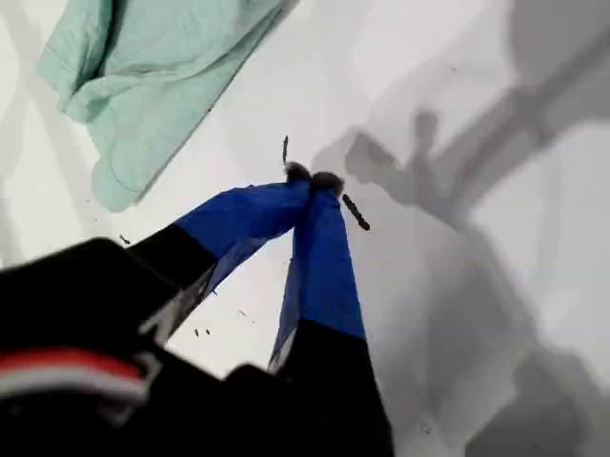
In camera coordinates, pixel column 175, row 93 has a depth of 277 millimetres.
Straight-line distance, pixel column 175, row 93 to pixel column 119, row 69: 66 millimetres.
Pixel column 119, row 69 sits 315 millimetres from the camera.
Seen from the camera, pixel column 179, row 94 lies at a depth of 276 millimetres.
